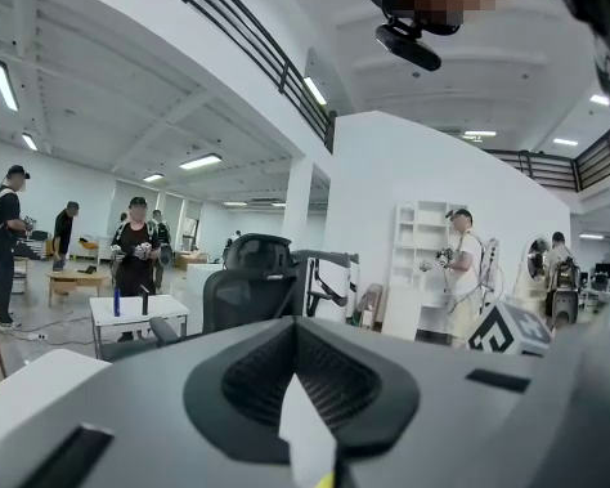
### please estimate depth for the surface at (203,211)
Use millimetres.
5279 millimetres.

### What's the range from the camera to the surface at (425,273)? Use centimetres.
237.9 centimetres.

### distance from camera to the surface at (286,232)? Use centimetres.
253.5 centimetres.

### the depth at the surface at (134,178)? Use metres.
4.080 metres.

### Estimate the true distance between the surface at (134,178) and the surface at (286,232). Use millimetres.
5067 millimetres.

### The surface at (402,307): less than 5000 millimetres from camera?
Yes.

